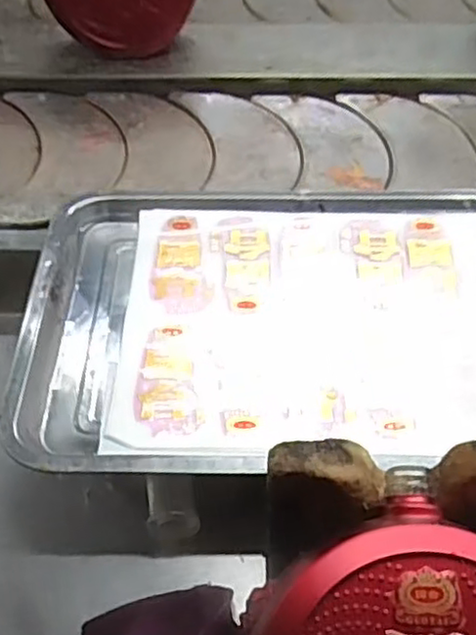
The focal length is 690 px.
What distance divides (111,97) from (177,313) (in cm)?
30.6

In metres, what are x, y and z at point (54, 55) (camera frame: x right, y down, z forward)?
(-0.174, -0.237, 0.733)

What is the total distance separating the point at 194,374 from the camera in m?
0.440

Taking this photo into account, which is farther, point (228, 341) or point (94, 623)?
point (228, 341)

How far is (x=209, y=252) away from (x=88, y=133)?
219mm

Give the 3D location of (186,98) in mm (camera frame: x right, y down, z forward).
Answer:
(-47, -192, 702)

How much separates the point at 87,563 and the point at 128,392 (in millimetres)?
108

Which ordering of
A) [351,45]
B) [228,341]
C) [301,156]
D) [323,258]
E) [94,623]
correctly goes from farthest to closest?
[351,45], [301,156], [323,258], [228,341], [94,623]

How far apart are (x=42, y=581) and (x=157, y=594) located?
7.4 centimetres

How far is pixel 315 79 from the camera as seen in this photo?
71.0 cm

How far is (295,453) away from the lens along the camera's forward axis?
0.291 metres

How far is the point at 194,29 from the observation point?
754 mm

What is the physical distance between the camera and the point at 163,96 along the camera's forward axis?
70.4cm

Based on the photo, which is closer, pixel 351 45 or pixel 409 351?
pixel 409 351

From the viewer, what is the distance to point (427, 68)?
0.709m

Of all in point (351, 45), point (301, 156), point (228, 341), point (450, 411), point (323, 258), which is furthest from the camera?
point (351, 45)

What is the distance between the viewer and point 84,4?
0.677 m

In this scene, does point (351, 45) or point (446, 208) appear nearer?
point (446, 208)

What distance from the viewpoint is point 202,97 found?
700 mm

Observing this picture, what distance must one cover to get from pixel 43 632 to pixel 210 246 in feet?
0.959

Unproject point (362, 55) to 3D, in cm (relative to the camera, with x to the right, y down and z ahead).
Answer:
(11.8, -23.6, 72.6)

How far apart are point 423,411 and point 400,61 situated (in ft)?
1.390

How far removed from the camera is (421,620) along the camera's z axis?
242 millimetres
